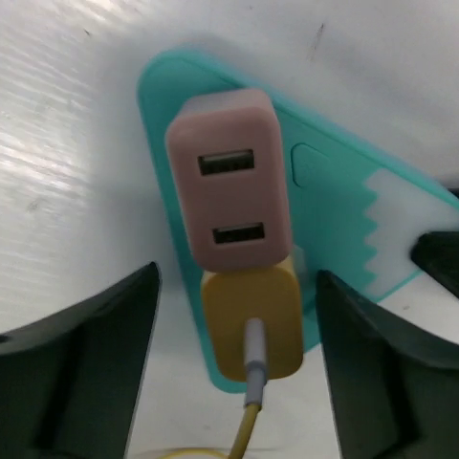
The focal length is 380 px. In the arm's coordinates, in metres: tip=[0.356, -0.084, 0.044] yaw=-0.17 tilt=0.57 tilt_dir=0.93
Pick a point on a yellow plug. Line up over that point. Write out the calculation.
Yellow plug: at (252, 330)
Spot straight below the gripper: (238, 276)
Error right in the image ≈ -0.004 m
Error up in the image ≈ 0.000 m
Image right, in the arm's axes = (cos(yaw), sin(yaw)) = (cos(-0.17), sin(-0.17)) = (0.986, -0.169)
Image up, in the arm's axes = (-sin(yaw), cos(yaw)) = (0.169, 0.986)
Move = error right × image right + error up × image up = -0.004 × (0.986, -0.169) + 0.000 × (0.169, 0.986) = (-0.004, 0.001) m
Target = tip + move = (0.356, -0.084) + (-0.004, 0.001) = (0.352, -0.083) m
Length of the move = √((-0.004)² + 0.001²) = 0.004 m
Already lined up (within 0.02 m)? 0.004 < 0.02, so yes
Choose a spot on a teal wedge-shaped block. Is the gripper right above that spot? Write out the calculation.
Teal wedge-shaped block: at (350, 210)
Spot straight below the gripper: (238, 276)
Error right in the image ≈ 0.040 m
Error up in the image ≈ 0.027 m
Image right, in the arm's axes = (cos(yaw), sin(yaw)) = (cos(-0.17), sin(-0.17)) = (0.986, -0.169)
Image up, in the arm's axes = (-sin(yaw), cos(yaw)) = (0.169, 0.986)
Move = error right × image right + error up × image up = 0.040 × (0.986, -0.169) + 0.027 × (0.169, 0.986) = (0.044, 0.020) m
Target = tip + move = (0.356, -0.084) + (0.044, 0.020) = (0.400, -0.064) m
Length of the move = √(0.044² + 0.020²) = 0.048 m
Lined up (within 0.02 m)? 0.048 ≥ 0.02, so no
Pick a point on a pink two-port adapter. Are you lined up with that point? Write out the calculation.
Pink two-port adapter: at (229, 196)
Spot straight below the gripper: (238, 276)
Error right in the image ≈ -0.010 m
Error up in the image ≈ 0.043 m
Image right, in the arm's axes = (cos(yaw), sin(yaw)) = (cos(-0.17), sin(-0.17)) = (0.986, -0.169)
Image up, in the arm's axes = (-sin(yaw), cos(yaw)) = (0.169, 0.986)
Move = error right × image right + error up × image up = -0.010 × (0.986, -0.169) + 0.043 × (0.169, 0.986) = (-0.003, 0.044) m
Target = tip + move = (0.356, -0.084) + (-0.003, 0.044) = (0.353, -0.040) m
Length of the move = √((-0.003)² + 0.044²) = 0.044 m
Lined up (within 0.02 m)? 0.044 ≥ 0.02, so no
